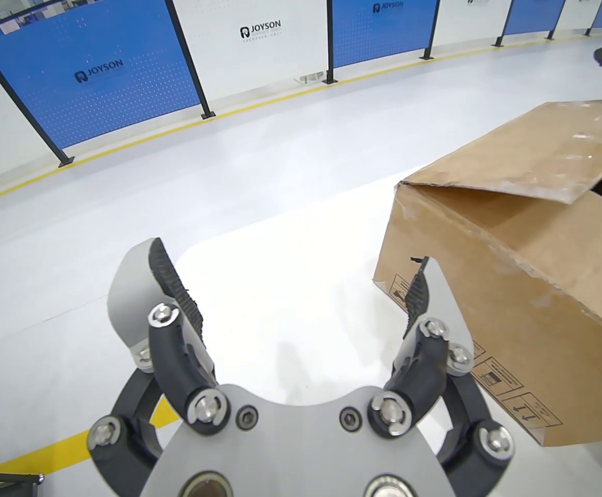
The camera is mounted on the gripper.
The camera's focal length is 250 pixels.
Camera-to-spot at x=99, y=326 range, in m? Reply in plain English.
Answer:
Roughly 1.08 m.
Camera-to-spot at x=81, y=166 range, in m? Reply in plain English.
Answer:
It's roughly 2.02 m from the lens.
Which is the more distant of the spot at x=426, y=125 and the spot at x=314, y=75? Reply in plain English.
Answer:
It would be the spot at x=314, y=75.
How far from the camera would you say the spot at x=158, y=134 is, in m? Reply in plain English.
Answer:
Estimated at 2.25 m.
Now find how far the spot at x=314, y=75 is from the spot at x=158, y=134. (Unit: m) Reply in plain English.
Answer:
Best guess: 1.78 m.
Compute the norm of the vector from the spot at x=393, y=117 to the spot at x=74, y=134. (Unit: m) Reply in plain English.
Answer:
Looks like 2.83 m.
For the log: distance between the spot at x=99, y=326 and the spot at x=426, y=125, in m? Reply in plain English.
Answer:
approx 2.49 m
